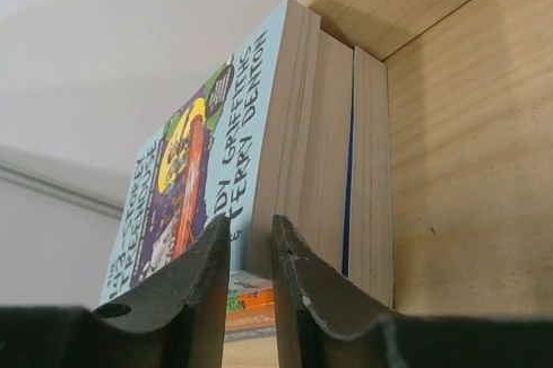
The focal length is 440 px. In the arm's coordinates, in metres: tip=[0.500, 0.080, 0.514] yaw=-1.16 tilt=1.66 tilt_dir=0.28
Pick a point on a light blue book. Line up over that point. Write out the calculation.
Light blue book: at (239, 126)
Spot straight below the gripper: (258, 227)
Gap right in the picture: about -0.005 m
Gap up in the picture: about 0.057 m
Picture right, in the arm's axes = (cos(yaw), sin(yaw)) = (cos(-1.16), sin(-1.16)) = (0.399, -0.917)
Picture up, in the arm's axes = (-sin(yaw), cos(yaw)) = (0.917, 0.399)
Move = gap right * picture right + gap up * picture up = -0.005 * (0.399, -0.917) + 0.057 * (0.917, 0.399) = (0.050, 0.027) m
Target = tip + move = (0.500, 0.080) + (0.050, 0.027) = (0.550, 0.107) m
Distance to move = sqrt(0.050^2 + 0.027^2) = 0.057 m
Lined up before the move (within 0.02 m)? 0.057 >= 0.02, so no
